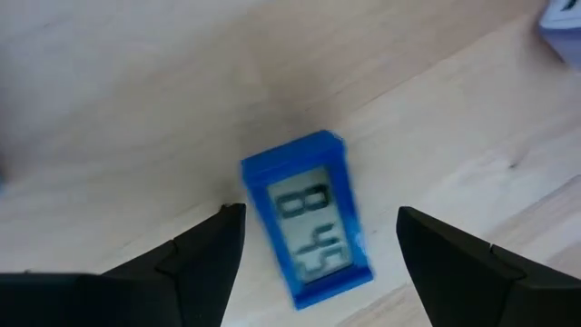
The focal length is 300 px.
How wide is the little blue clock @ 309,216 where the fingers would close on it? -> About 0.034 metres
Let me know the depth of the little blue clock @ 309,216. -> About 0.109 metres
